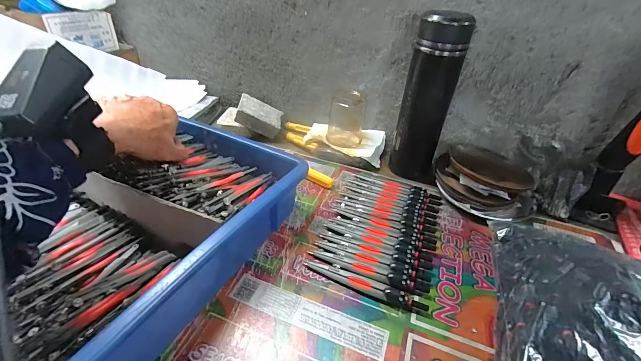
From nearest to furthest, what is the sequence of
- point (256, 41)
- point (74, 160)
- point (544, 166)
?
point (74, 160) < point (544, 166) < point (256, 41)

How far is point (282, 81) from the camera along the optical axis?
0.553 metres

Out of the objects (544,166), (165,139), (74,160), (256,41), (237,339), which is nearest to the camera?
(74,160)

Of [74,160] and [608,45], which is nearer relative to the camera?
[74,160]

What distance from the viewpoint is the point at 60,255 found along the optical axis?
11.09 inches

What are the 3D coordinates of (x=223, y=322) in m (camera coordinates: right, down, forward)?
(-0.088, 0.129, 0.284)

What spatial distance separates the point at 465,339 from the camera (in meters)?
0.286

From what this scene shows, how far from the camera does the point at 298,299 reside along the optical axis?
1.006 ft

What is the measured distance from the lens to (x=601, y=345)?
22.7 centimetres

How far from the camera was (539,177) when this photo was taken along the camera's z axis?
1.502ft

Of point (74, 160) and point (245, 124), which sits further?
point (245, 124)

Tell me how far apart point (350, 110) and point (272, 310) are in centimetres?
32.0

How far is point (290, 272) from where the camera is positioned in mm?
333

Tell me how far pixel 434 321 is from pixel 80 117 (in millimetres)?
340

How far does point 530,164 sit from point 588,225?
108 mm

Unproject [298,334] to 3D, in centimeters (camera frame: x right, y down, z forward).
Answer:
(-2.0, 13.8, 28.0)

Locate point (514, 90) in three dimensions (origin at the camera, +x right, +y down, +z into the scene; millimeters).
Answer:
(276, -127, 442)

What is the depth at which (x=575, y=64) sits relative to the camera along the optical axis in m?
0.403

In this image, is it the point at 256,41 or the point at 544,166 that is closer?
the point at 544,166

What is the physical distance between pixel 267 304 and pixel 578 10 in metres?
0.487

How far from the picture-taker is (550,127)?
0.452 meters

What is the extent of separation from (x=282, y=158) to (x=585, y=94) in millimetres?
411

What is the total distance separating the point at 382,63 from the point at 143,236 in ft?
1.308
